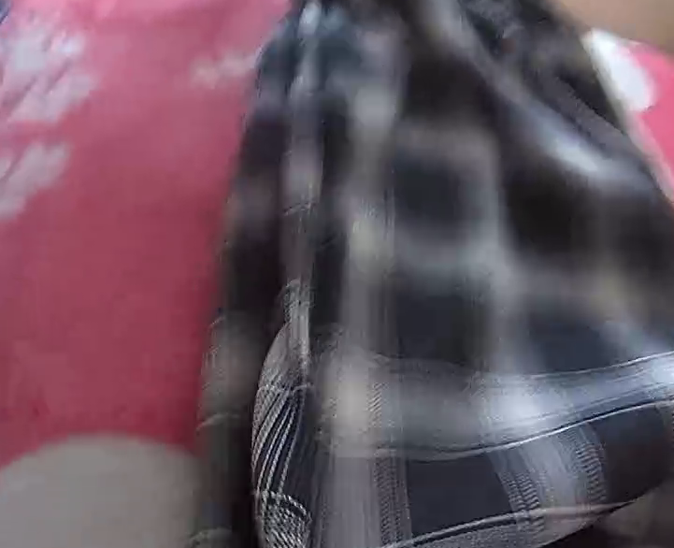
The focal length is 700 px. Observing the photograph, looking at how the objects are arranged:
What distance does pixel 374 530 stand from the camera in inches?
5.21

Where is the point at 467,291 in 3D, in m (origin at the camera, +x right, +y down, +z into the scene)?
(0.035, 0.004, 0.188)

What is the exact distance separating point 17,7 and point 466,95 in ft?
0.79

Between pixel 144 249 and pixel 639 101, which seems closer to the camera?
pixel 144 249

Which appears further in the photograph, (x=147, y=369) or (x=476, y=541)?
(x=147, y=369)

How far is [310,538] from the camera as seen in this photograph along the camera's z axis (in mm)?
128

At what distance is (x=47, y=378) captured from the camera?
19.5 centimetres

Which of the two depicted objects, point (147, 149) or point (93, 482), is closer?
point (93, 482)

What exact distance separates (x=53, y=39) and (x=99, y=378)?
0.20 metres

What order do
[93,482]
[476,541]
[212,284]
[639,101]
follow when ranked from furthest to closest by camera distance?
[639,101] → [212,284] → [93,482] → [476,541]

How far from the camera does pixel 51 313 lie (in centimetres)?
21.0

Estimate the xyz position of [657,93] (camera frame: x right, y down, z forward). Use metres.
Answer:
(0.213, -0.129, 0.425)

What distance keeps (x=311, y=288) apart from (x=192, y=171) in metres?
0.11

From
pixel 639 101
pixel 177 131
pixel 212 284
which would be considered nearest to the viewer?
pixel 212 284

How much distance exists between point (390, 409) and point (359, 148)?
0.10 metres

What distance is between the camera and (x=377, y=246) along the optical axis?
19.3 centimetres

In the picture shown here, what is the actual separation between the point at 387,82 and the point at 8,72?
17.0 cm

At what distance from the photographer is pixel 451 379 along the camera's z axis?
165mm

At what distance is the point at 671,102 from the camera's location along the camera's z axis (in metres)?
0.42

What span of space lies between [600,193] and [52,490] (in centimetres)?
20.6

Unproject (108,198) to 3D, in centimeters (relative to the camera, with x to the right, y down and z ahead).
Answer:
(-8.3, -3.0, 24.7)

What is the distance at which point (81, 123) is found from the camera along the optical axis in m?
0.27

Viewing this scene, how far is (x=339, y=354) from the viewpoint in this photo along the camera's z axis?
16.2 centimetres
